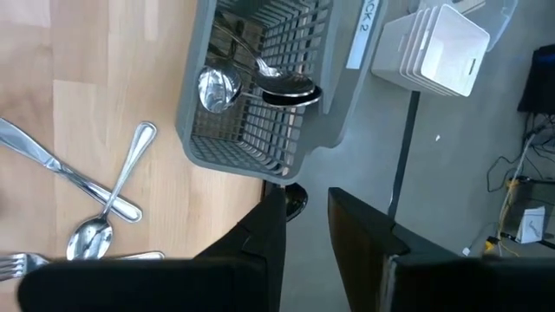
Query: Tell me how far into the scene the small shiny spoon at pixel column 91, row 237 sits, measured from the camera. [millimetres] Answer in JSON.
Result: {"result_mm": 313}
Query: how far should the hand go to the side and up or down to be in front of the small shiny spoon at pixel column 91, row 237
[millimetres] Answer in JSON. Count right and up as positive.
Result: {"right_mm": -219, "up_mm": -140}
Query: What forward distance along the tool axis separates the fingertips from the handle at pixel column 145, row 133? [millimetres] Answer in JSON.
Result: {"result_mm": 218}
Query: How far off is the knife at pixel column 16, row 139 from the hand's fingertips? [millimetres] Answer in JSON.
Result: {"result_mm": 319}
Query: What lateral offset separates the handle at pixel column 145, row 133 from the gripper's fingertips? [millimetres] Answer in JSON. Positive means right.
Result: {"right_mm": -164}
